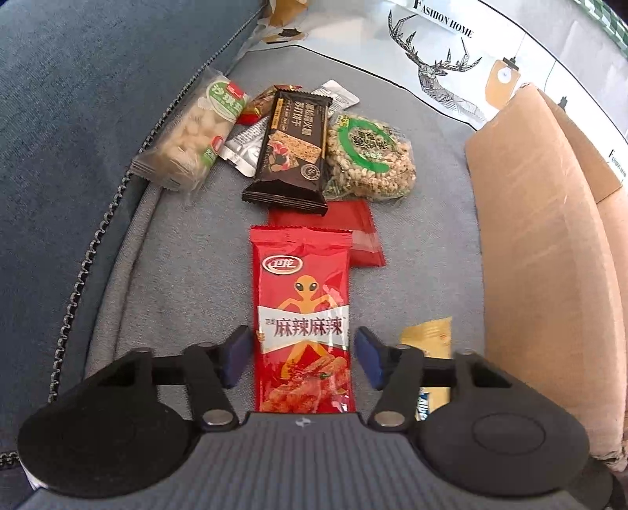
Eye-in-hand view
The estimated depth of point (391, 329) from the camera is 19 cm.
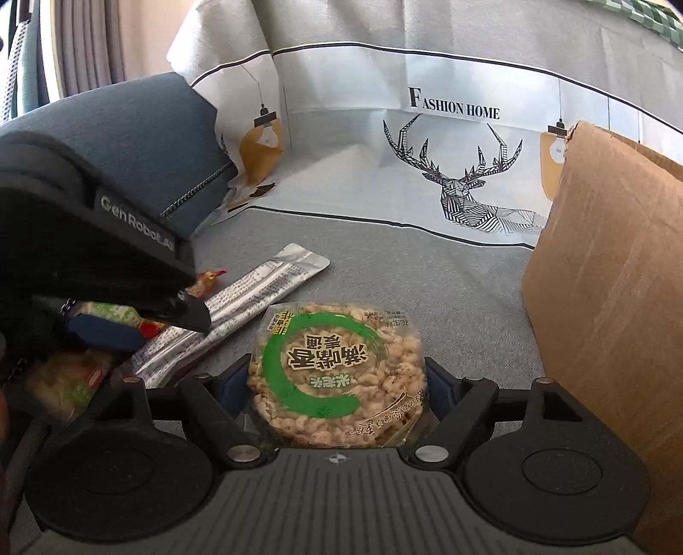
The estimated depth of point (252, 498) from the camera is 4 cm.
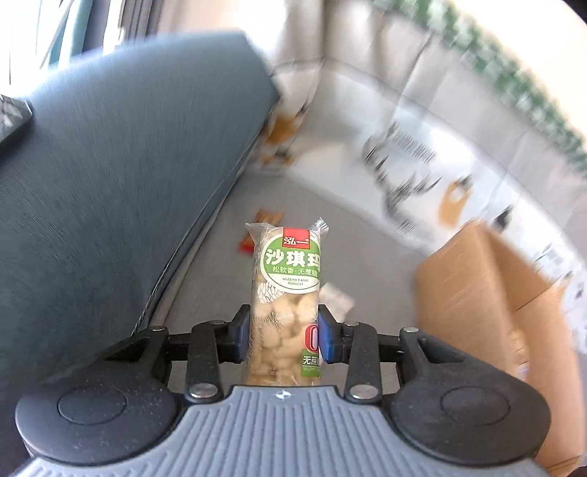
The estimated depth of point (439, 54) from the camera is 37 cm.
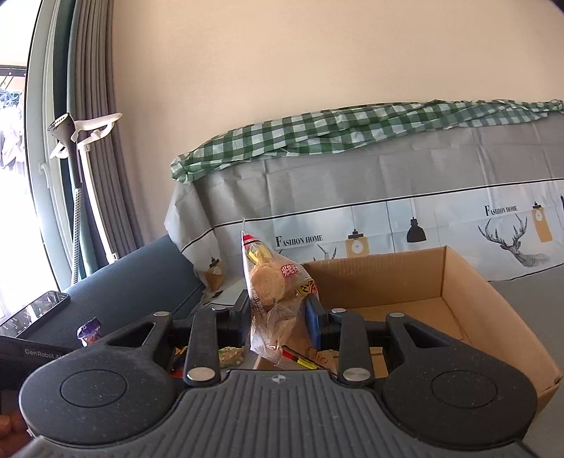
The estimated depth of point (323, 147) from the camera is 67 cm.
